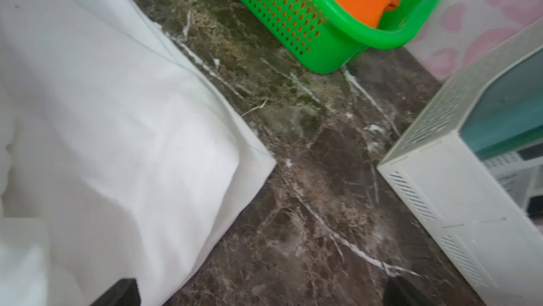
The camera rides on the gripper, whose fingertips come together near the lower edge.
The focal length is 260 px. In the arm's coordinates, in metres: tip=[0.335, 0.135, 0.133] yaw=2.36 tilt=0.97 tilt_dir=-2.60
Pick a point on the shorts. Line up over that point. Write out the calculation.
Shorts: pixel (52, 115)
Where the gripper would land: (207, 287)
Gap right in the picture ~ -0.131 m
Gap up in the picture ~ 0.109 m
Picture right, in the arm's axes = (cos(yaw), sin(yaw)) = (cos(2.36), sin(2.36)) = (-0.710, 0.704)
Picture up, in the arm's axes = (-sin(yaw), cos(yaw)) = (-0.704, -0.710)
Move = gap right * picture right + gap up * picture up = -0.131 * (-0.710, 0.704) + 0.109 * (-0.704, -0.710) = (0.016, -0.170) m
New position = tip + move = (0.335, 0.135) + (0.016, -0.170) = (0.351, -0.035) m
Distance to move = sqrt(0.016**2 + (-0.170)**2) = 0.171 m
Lined up before moving (within 0.02 m)? 0.171 >= 0.02, so no
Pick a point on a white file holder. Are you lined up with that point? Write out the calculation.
White file holder: pixel (451, 195)
Where the gripper would land: (207, 287)
Gap right in the picture ~ 0.215 m
Gap up in the picture ~ 0.073 m
Picture right, in the arm's axes = (cos(yaw), sin(yaw)) = (cos(2.36), sin(2.36)) = (-0.710, 0.704)
Picture up, in the arm's axes = (-sin(yaw), cos(yaw)) = (-0.704, -0.710)
Move = gap right * picture right + gap up * picture up = 0.215 * (-0.710, 0.704) + 0.073 * (-0.704, -0.710) = (-0.204, 0.100) m
New position = tip + move = (0.335, 0.135) + (-0.204, 0.100) = (0.131, 0.235) m
Distance to move = sqrt((-0.204)**2 + 0.100**2) = 0.227 m
Lined up (within 0.02 m)? 0.227 >= 0.02, so no
